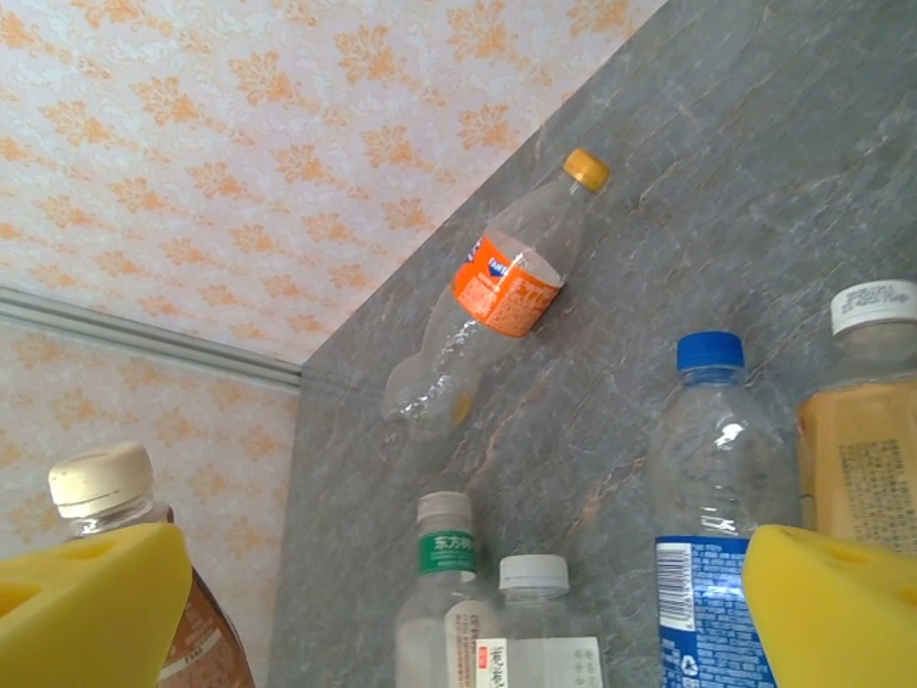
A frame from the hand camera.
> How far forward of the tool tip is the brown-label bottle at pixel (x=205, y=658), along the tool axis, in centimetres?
around 7.4 centimetres
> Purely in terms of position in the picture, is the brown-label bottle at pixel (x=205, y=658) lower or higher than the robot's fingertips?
lower
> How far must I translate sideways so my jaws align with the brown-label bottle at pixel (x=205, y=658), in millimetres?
103 millimetres left
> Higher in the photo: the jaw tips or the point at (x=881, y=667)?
the jaw tips
